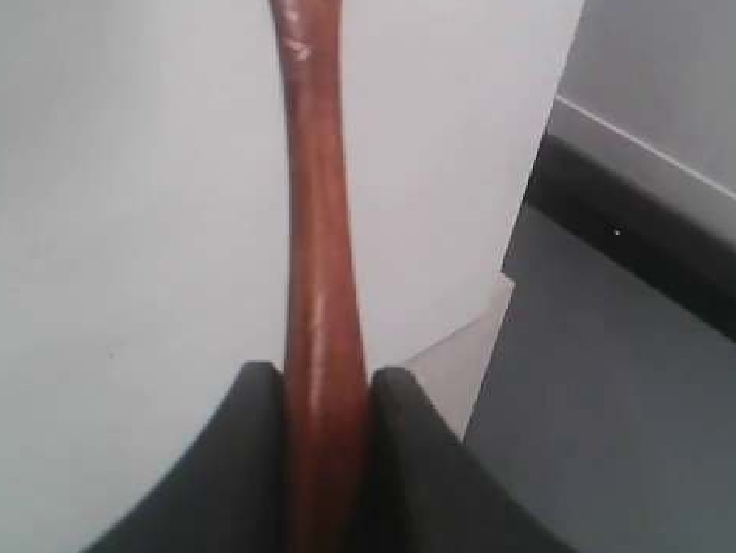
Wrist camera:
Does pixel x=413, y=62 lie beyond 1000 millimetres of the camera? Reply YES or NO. NO.
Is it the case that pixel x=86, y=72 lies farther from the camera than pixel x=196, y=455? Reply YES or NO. YES.
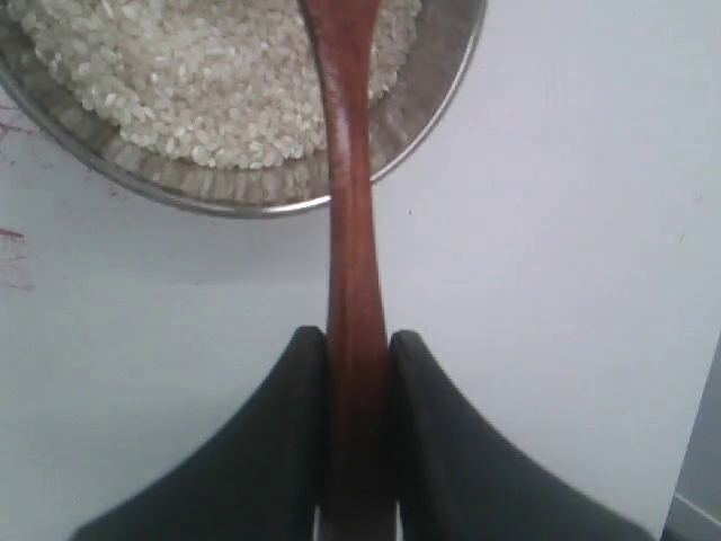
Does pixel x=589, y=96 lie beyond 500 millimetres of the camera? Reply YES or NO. NO.
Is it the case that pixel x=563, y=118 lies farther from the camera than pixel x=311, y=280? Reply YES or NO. YES.
